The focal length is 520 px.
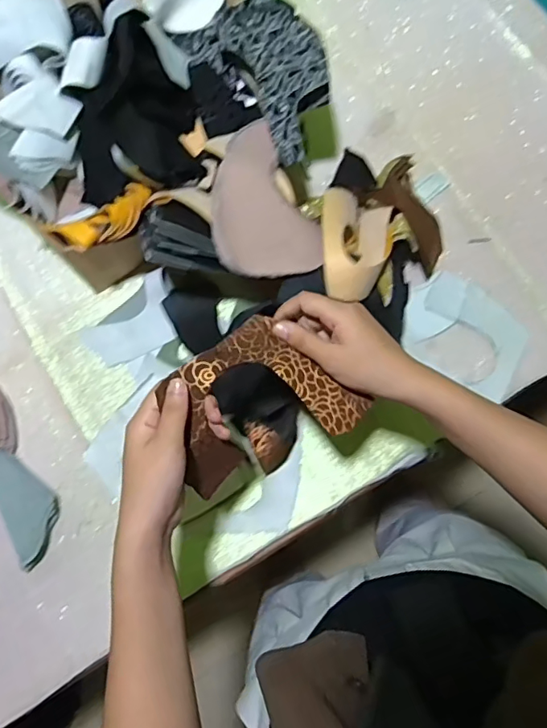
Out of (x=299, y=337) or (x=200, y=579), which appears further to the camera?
(x=200, y=579)

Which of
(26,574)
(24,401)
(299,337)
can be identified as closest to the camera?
(299,337)

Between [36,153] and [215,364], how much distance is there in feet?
1.00

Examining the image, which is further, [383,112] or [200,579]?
[383,112]

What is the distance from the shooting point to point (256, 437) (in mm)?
572

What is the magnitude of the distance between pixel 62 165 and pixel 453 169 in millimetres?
457

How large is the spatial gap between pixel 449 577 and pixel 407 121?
534 millimetres

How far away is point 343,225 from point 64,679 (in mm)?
547

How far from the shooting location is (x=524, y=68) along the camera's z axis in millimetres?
636

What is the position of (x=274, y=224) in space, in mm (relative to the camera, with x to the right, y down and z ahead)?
(1, -134, 500)

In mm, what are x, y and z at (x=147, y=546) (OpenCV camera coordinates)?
(-89, 129, 367)

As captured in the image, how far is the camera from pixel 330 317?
1.338 ft

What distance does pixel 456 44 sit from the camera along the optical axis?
67.0 cm

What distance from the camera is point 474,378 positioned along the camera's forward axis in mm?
586

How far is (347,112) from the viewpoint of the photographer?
0.67m

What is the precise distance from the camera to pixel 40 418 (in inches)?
23.72

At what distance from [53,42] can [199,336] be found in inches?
13.07

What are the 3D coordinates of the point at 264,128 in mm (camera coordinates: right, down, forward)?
(-9, -235, 519)

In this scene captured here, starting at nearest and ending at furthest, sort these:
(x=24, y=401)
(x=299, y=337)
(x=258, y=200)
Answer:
1. (x=299, y=337)
2. (x=258, y=200)
3. (x=24, y=401)

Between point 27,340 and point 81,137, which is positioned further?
point 27,340

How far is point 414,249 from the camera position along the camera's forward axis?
1.815 feet

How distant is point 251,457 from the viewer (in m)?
0.57

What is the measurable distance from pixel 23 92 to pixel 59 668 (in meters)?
0.58
